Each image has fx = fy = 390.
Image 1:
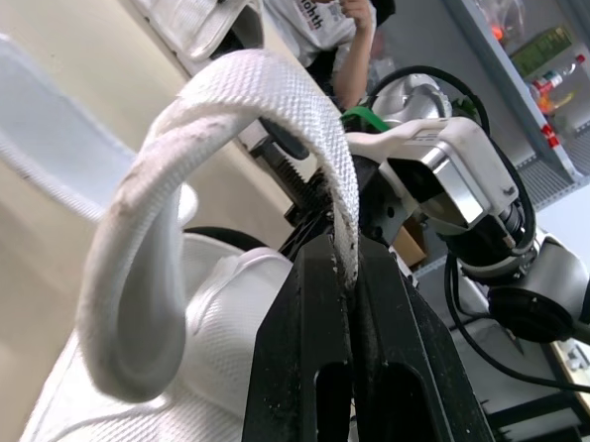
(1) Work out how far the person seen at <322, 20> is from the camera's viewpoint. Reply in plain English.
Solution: The camera is separated from the person seen at <322, 20> by 1063 mm.
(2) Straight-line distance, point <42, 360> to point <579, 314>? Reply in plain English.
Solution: Point <579, 314> lies at a distance from point <42, 360> of about 333 mm.
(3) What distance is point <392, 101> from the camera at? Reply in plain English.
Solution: The camera sees point <392, 101> at a depth of 244 mm.
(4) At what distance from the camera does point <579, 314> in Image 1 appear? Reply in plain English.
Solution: Relative to the camera, point <579, 314> in Image 1 sits at a depth of 282 mm.
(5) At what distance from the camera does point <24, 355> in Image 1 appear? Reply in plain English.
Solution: The z-distance from the camera to point <24, 355> in Image 1 is 128 mm.
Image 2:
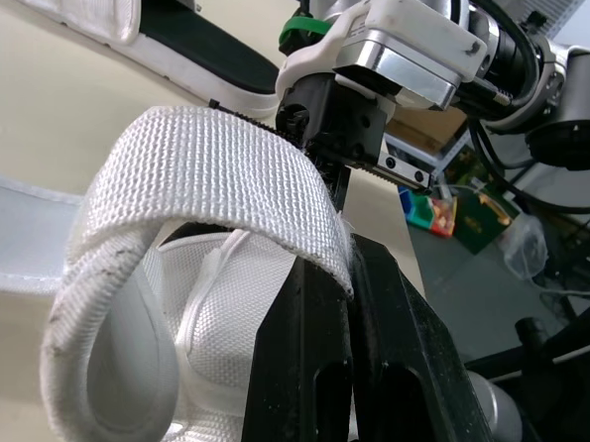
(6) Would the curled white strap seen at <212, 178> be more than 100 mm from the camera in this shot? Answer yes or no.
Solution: No.
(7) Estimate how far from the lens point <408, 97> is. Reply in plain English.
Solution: Point <408, 97> appears at a camera distance of 143 mm.
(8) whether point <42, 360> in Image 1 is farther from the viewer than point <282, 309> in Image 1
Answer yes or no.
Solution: Yes.
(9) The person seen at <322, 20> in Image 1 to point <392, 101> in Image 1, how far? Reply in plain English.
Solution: The person seen at <322, 20> in Image 1 and point <392, 101> in Image 1 sit about 950 mm from each other.
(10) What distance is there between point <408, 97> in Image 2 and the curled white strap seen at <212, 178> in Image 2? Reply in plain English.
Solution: As the crow flies, point <408, 97> in Image 2 to the curled white strap seen at <212, 178> in Image 2 is 104 mm.
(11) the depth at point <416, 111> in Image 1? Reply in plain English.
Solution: The estimated depth of point <416, 111> in Image 1 from the camera is 241 mm.
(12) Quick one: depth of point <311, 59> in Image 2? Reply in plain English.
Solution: From the lens, point <311, 59> in Image 2 is about 176 mm away.
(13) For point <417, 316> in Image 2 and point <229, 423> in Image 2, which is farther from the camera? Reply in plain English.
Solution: Of point <417, 316> in Image 2 and point <229, 423> in Image 2, the camera is farther from point <229, 423> in Image 2.
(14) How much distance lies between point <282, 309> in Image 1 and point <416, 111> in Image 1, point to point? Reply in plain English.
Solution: Measured in 3D, the distance from point <282, 309> in Image 1 to point <416, 111> in Image 1 is 208 mm.
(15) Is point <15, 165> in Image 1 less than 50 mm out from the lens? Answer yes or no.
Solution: No.
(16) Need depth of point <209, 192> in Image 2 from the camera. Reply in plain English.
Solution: In camera coordinates, point <209, 192> in Image 2 has a depth of 61 mm.
